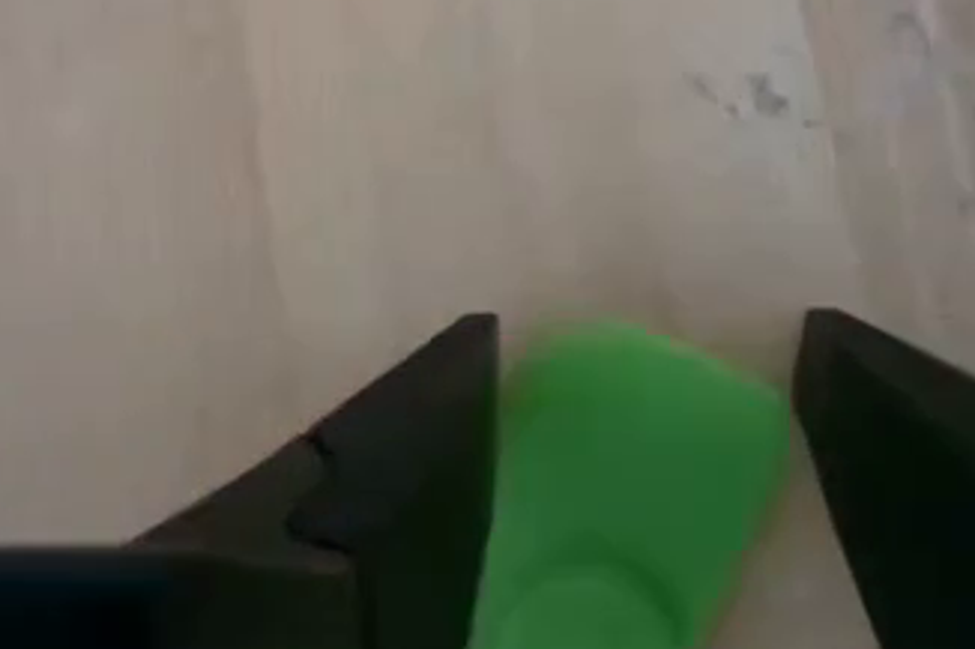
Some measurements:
Relative to the camera, the green spatula sits at a depth of 3.8 inches.
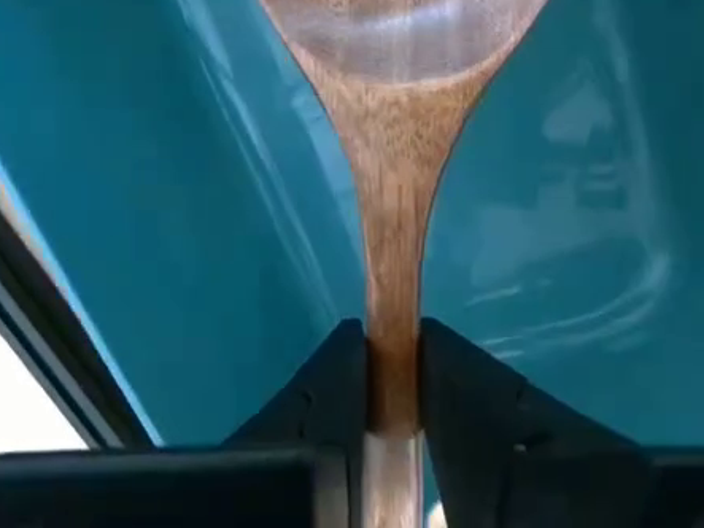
Relative to the camera, the wooden spoon sits at a depth of 3.1 inches.
